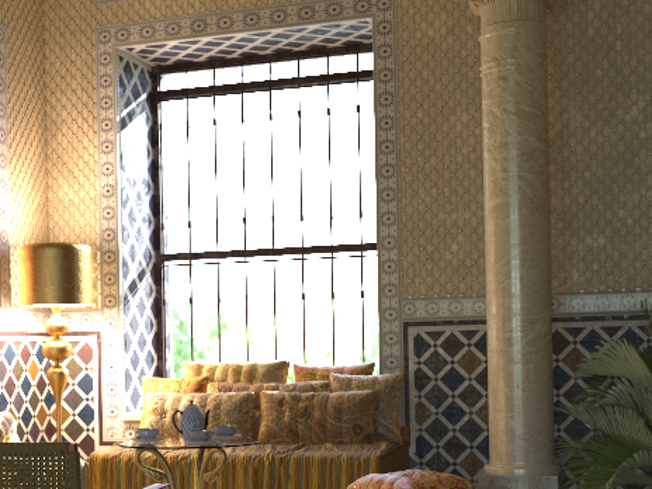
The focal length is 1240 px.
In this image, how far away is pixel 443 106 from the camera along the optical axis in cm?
1240

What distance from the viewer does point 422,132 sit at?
1243 cm

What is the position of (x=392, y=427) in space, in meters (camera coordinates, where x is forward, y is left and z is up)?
(11.72, -0.63, -1.73)

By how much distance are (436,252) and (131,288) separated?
11.2 ft

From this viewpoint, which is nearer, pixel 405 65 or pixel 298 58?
pixel 405 65

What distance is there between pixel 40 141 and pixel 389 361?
450cm

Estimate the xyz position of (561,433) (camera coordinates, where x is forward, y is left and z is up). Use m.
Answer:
(11.83, -2.21, -1.79)

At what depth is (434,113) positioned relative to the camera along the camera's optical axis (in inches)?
489

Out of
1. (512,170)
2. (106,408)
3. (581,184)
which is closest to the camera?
(512,170)

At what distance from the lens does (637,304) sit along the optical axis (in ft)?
38.5

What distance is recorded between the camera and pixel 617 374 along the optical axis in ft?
35.3

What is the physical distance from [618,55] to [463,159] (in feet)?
5.56

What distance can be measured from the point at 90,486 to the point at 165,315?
2898 millimetres

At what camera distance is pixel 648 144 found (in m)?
11.8

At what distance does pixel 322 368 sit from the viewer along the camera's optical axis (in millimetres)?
12376

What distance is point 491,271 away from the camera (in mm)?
11300

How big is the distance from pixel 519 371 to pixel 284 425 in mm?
2268

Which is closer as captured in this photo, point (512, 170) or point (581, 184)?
point (512, 170)

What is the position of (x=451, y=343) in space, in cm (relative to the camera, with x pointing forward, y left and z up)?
(1218, -122, -97)

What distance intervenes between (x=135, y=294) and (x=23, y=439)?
2.02m

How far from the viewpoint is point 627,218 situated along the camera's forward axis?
1184 centimetres

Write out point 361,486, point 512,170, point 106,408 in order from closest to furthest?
point 361,486 → point 512,170 → point 106,408

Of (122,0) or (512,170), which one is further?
(122,0)
